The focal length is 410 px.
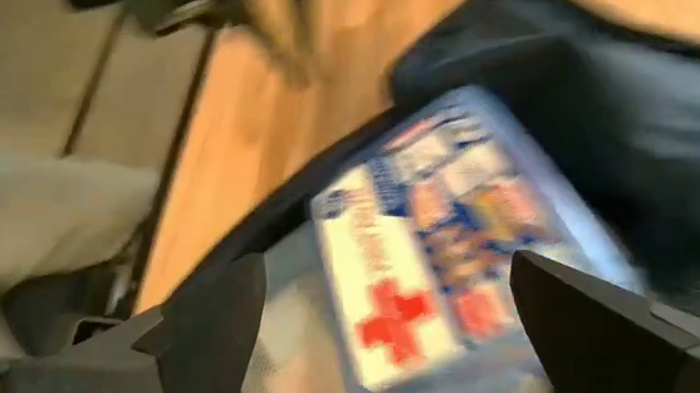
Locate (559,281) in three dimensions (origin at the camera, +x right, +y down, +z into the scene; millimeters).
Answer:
(44, 18, 84)

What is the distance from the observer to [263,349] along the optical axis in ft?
1.03

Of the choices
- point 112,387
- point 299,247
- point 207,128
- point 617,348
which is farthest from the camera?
point 207,128

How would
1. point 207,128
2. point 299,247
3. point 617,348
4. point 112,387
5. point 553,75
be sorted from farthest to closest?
point 207,128, point 299,247, point 553,75, point 617,348, point 112,387

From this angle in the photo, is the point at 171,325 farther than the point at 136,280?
No

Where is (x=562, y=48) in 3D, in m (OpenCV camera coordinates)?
(0.124, -0.087, 0.236)

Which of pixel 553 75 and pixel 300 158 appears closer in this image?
pixel 553 75

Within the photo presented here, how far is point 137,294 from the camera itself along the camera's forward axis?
1.226ft

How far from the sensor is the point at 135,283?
14.94 inches

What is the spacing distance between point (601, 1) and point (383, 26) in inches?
7.13

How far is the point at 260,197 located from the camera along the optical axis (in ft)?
1.20

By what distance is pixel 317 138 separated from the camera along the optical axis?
371 mm

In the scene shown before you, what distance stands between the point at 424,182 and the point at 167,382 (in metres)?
0.19

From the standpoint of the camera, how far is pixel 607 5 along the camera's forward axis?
0.32 m

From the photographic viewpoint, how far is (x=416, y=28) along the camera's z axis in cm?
37.5

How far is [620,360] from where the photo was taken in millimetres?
69

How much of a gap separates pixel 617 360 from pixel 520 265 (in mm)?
35

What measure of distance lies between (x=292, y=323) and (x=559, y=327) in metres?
0.26

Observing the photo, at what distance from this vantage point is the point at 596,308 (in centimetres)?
7.4

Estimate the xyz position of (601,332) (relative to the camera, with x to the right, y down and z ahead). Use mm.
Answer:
(46, 25, 73)

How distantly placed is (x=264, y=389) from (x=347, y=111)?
0.789 feet

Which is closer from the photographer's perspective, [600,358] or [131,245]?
[600,358]

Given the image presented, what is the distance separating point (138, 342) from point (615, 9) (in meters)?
0.39
